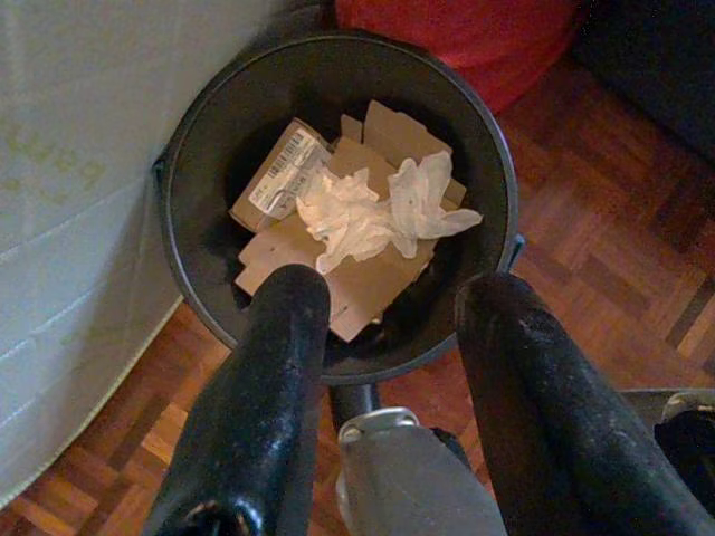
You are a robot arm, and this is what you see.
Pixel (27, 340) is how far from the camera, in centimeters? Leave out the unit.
30.8

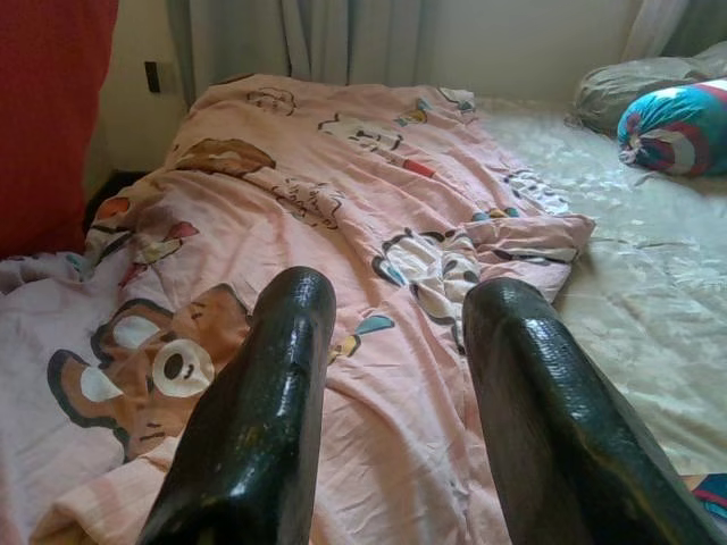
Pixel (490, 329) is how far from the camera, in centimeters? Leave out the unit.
8.2

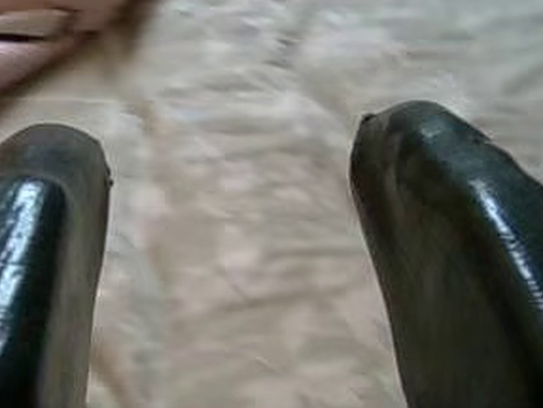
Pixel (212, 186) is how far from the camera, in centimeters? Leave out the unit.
36.0

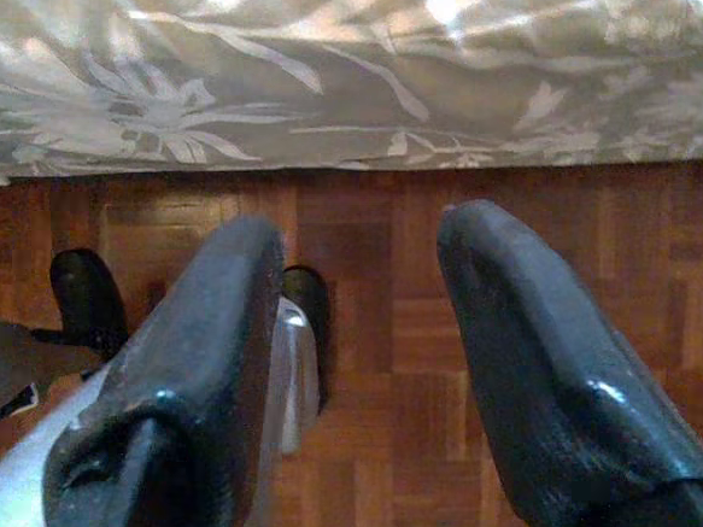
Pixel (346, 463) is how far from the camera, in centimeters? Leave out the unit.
70.4

